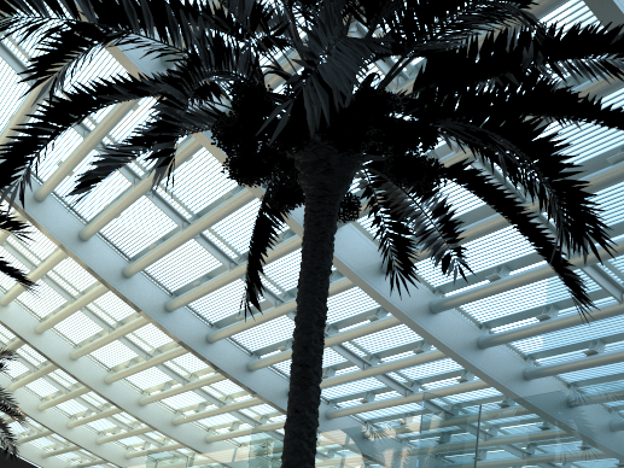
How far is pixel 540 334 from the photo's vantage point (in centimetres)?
1440

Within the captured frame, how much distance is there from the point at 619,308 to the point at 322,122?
22.6 feet

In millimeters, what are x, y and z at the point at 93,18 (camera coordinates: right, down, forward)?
(-1418, -1348, 7588)

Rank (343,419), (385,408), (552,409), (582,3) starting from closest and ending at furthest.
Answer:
(552,409)
(385,408)
(343,419)
(582,3)

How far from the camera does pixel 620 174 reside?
36.4 ft

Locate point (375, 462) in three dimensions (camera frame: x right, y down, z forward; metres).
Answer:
(0.53, 1.88, 8.71)

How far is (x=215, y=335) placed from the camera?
19.7 m

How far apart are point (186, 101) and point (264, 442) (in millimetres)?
4104

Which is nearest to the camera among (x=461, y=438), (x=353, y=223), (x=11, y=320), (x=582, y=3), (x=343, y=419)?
(x=461, y=438)

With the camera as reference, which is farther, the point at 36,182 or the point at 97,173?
the point at 36,182

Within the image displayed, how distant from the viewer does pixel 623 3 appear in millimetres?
9297

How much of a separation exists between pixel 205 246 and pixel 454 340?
173 inches

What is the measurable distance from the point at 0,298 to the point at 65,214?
6.08 meters

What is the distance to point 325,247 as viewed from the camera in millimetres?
7948

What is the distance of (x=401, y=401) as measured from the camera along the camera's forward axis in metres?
18.6

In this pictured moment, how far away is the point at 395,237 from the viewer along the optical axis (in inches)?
396

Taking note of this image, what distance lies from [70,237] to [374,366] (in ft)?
19.1

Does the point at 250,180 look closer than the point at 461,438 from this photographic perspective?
No

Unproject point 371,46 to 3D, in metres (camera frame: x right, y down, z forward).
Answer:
(0.36, -1.07, 6.70)

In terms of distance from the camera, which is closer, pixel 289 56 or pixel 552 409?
pixel 552 409

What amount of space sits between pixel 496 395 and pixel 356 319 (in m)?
2.79

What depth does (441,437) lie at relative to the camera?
7.42 metres

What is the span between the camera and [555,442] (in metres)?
6.82
